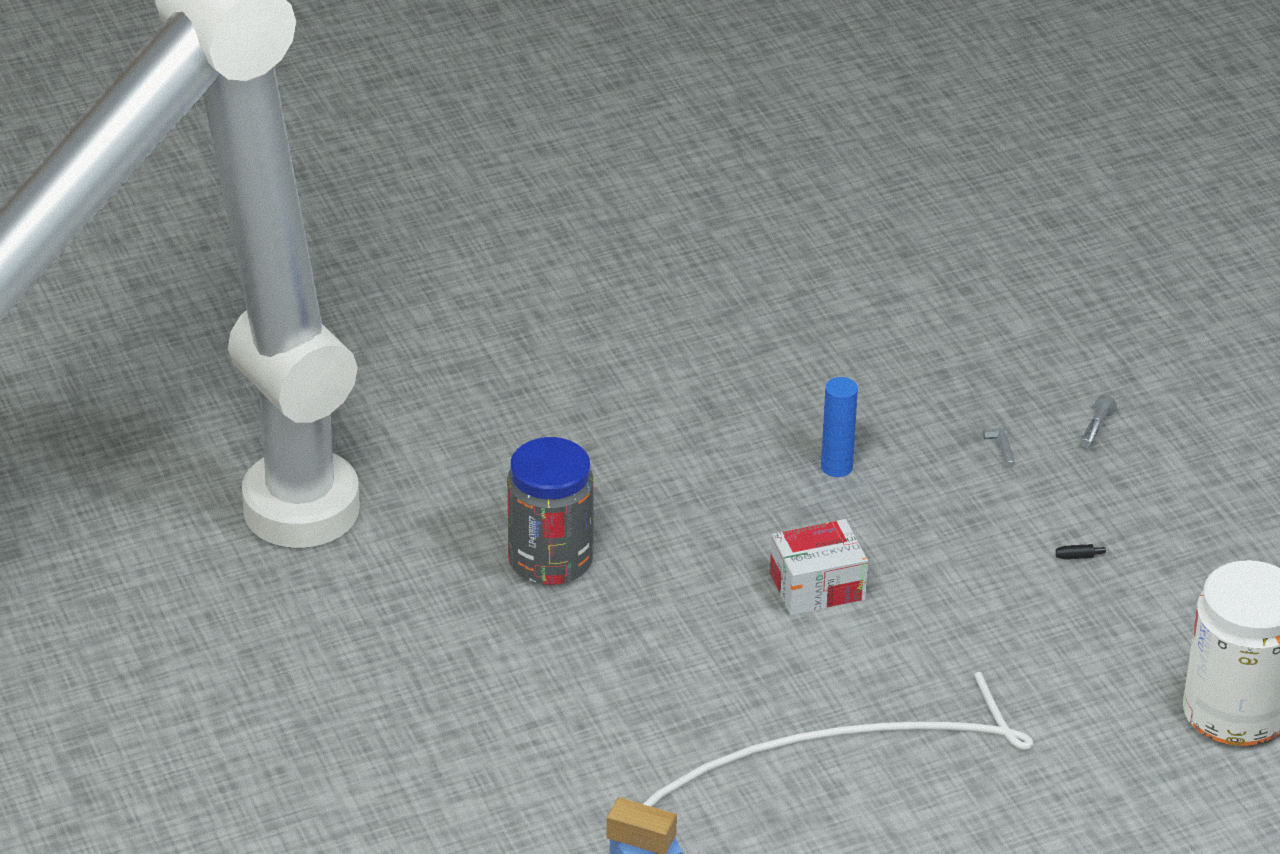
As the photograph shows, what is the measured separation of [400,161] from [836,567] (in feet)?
2.412

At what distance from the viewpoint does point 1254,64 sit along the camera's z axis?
3.748 m

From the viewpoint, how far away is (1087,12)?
3815mm

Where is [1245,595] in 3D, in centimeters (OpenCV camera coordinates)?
(47.5, 13.2, 295.4)

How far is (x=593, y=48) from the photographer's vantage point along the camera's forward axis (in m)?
3.755

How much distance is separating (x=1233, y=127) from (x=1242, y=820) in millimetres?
938

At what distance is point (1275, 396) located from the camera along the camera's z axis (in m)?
3.351

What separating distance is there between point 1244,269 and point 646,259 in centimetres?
55.5

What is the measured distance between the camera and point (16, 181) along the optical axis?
3572mm

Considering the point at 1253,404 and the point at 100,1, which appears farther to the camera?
the point at 100,1

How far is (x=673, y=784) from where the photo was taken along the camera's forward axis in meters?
2.965

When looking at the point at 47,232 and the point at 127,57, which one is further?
the point at 127,57

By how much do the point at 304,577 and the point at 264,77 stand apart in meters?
0.479

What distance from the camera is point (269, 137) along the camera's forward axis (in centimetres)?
291.6

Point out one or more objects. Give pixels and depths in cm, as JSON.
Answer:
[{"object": "cylinder", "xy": [839, 426], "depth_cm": 322.2}, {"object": "jar", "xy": [1236, 656], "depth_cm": 294.7}]

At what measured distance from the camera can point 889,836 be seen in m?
2.933

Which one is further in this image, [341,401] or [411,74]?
[411,74]

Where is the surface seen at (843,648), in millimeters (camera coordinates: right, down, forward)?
(167, 182, 3095)
